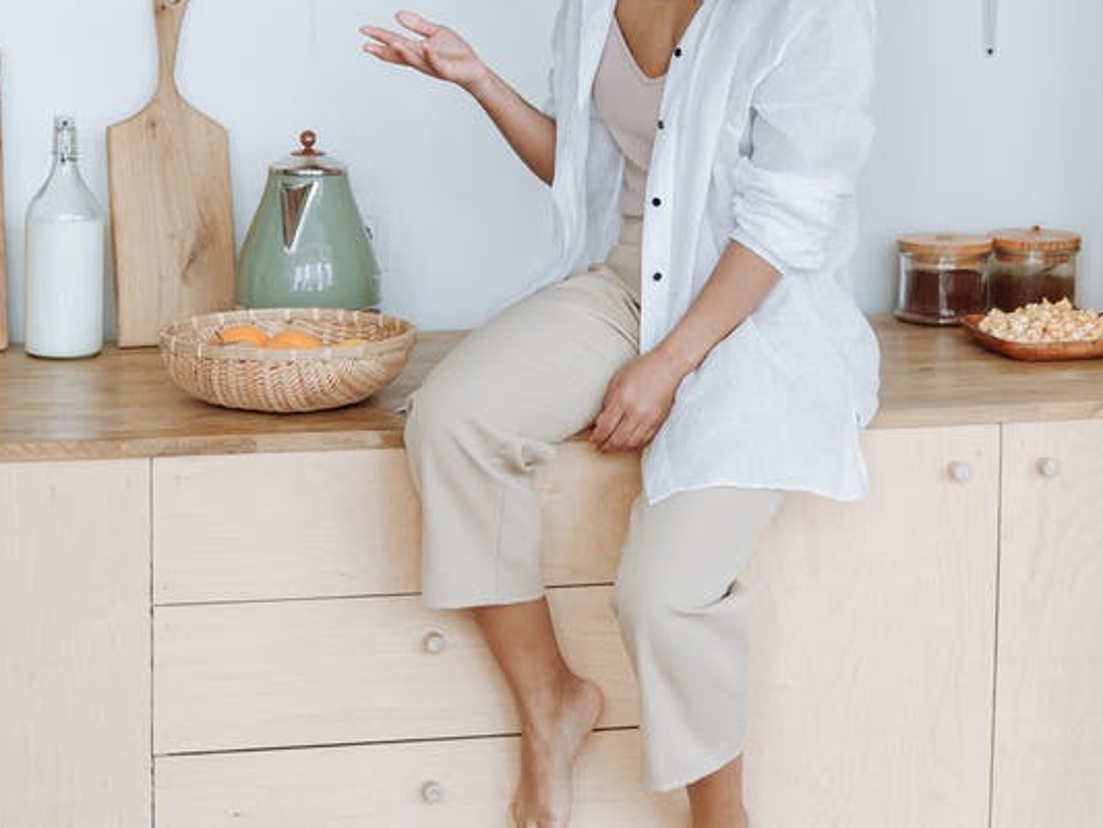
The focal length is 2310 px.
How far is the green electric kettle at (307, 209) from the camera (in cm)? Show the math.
Edge pixels: (305, 130), (306, 309)
Actual size: about 22.6 cm
Size in the image = sqrt((306 - 305)^2 + (309 - 130)^2) = 179 px
Distance from the camera = focal length * actual size / size in the image = 2310 * 22.6 / 179 = 291.7 cm
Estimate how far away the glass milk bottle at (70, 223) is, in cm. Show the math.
Edge pixels: (65, 117), (65, 360)
Actual size: about 30.6 cm
Size in the image = 360 - 117 = 243 px
Distance from the camera = focal length * actual size / size in the image = 2310 * 30.6 / 243 = 290.9 cm
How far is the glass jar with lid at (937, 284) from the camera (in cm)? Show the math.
Edge pixels: (895, 279), (988, 279)
Actual size: about 12.8 cm
Size in the image = 988 - 895 = 93 px
Distance from the camera = focal length * actual size / size in the image = 2310 * 12.8 / 93 = 317.9 cm
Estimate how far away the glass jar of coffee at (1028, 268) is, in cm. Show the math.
Edge pixels: (989, 268), (1078, 268)
Actual size: about 12.3 cm
Size in the image = 1078 - 989 = 89 px
Distance from the camera = focal length * actual size / size in the image = 2310 * 12.3 / 89 = 319.2 cm
